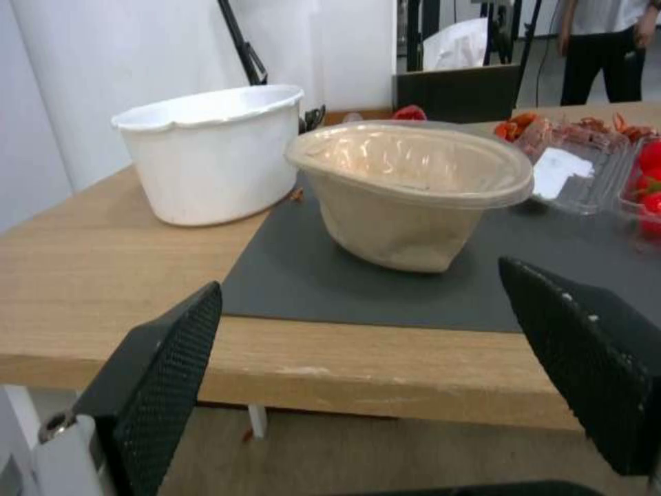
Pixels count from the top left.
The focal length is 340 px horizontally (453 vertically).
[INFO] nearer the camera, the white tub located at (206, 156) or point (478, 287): Point (478, 287).
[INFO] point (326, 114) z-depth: 761 millimetres.
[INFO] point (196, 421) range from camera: 1182 millimetres.
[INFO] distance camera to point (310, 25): 725 millimetres.
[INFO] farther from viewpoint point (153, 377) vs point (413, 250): Point (413, 250).
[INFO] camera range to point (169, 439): 84 millimetres.
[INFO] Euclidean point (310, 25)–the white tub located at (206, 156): 495 millimetres.
